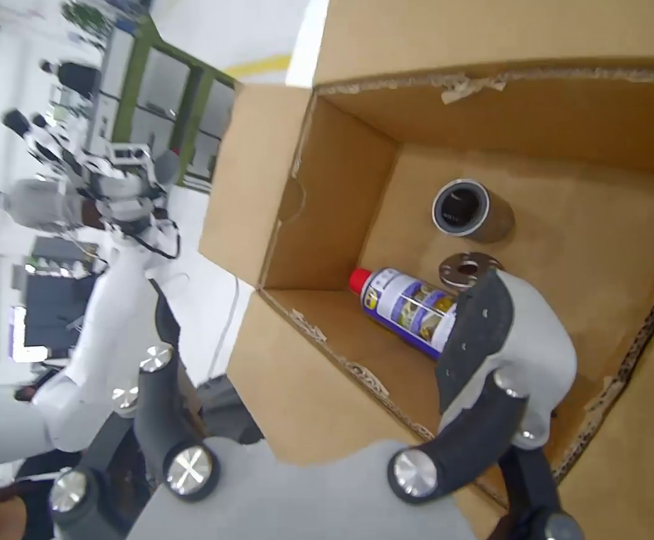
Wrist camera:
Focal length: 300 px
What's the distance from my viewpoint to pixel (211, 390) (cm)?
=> 87.7 centimetres
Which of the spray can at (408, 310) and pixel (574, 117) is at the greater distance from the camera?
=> The spray can at (408, 310)
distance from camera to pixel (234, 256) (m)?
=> 0.366 metres
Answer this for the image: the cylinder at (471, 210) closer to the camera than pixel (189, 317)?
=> Yes
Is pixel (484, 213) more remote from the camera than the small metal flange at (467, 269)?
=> No
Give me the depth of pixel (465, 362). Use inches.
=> 3.3 inches
